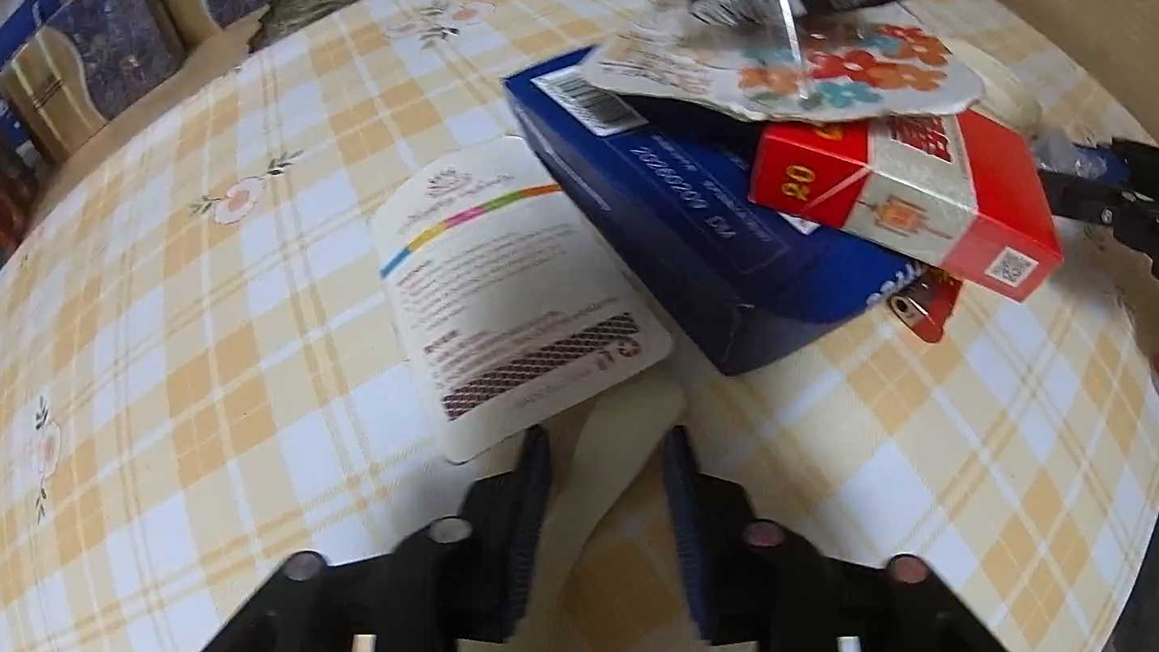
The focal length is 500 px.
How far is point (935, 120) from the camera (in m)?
0.111
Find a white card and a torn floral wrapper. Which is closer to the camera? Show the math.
White card: pixel (519, 319), depth ≈ 14.4 cm
Torn floral wrapper: pixel (869, 61), depth ≈ 10.7 cm
Depths: 10.7 < 14.4
Closer to the camera: torn floral wrapper
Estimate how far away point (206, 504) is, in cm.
11.5
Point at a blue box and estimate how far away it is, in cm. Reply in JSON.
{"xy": [752, 283], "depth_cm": 11.0}
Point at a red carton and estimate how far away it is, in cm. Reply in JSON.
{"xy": [949, 192], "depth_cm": 9.6}
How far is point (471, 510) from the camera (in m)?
0.087
